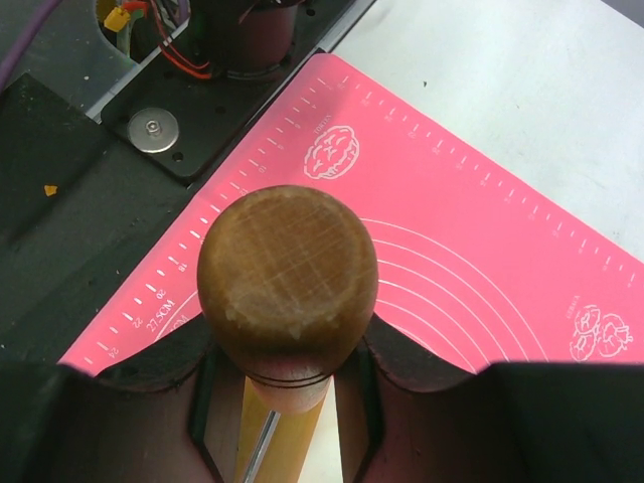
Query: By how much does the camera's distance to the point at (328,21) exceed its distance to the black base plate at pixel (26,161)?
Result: 67 millimeters.
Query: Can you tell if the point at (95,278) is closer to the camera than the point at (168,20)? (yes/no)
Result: yes
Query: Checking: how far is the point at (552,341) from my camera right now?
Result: It's roughly 275 millimeters from the lens.
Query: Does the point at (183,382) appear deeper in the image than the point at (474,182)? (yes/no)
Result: no
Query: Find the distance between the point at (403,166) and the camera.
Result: The point at (403,166) sits about 290 millimeters away.
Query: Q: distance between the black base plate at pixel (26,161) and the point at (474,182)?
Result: About 277 millimeters apart.
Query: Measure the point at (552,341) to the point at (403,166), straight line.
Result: approx 143 millimeters
